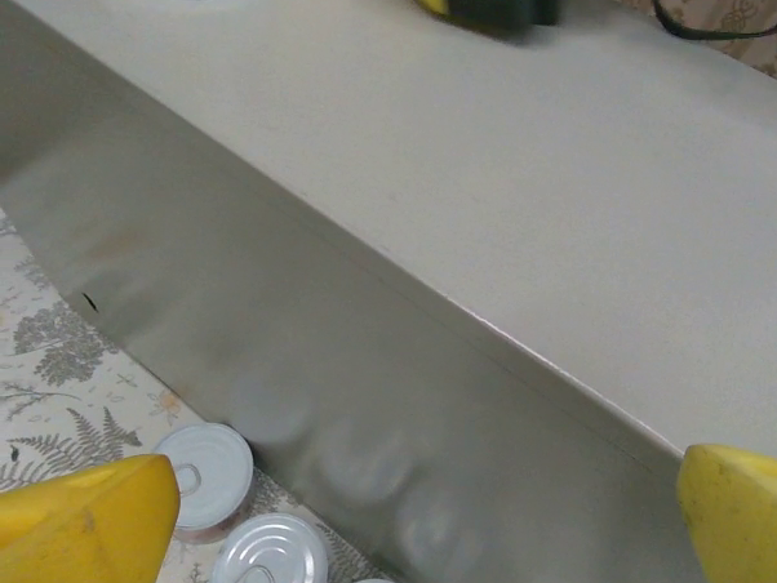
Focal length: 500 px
Is the can at (274,557) right of the gripper or left of it? Return JSON.
=> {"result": "left"}
Report the distance the can at (274,557) lies ahead of the fingertips along the gripper's heading. Use centimeters. Return JSON.
=> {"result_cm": 15.2}
Say whether I should move up or down, in my camera's view, to point at the can at (274,557). Return JSON.
=> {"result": "down"}
